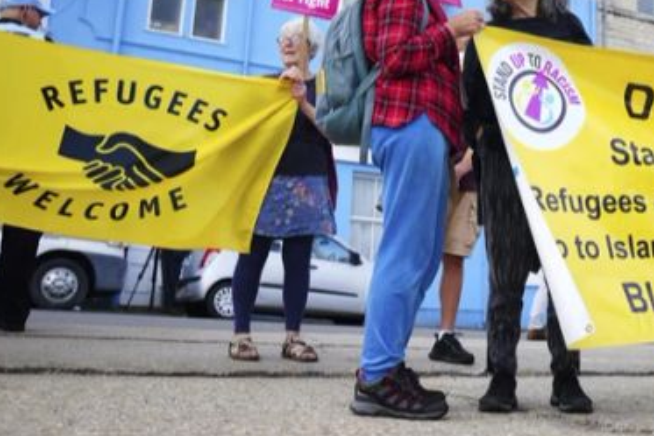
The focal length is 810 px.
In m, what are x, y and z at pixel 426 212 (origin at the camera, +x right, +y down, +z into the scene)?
(0.34, -0.02, 2.74)

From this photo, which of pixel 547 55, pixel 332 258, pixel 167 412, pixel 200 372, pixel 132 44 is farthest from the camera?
pixel 132 44

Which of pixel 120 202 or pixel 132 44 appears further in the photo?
pixel 132 44

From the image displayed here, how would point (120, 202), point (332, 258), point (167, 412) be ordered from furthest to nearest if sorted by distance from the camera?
point (332, 258), point (120, 202), point (167, 412)

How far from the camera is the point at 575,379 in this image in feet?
9.52

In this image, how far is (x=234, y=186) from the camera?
462cm

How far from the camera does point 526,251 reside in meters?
3.03

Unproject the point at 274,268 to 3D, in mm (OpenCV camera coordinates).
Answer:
(-689, 684, 12053)

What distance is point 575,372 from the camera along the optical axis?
293 cm

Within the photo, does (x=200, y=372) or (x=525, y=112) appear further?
(x=200, y=372)

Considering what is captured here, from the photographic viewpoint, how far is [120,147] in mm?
4709

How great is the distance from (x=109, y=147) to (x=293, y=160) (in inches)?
39.6

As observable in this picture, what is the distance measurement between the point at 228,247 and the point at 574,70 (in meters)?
2.21

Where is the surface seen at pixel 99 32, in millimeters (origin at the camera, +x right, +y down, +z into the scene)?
(-4156, -3497, 15638)

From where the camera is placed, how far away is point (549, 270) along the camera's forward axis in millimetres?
2750

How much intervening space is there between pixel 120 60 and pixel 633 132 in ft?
9.92

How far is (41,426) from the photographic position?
2278mm

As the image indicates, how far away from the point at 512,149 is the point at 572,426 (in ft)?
3.16

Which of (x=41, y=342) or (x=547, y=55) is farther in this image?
(x=41, y=342)

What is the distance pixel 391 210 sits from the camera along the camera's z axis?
2760 mm

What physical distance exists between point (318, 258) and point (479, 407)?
31.0ft

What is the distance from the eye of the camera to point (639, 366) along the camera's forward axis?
502 centimetres

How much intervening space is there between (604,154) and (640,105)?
0.34m
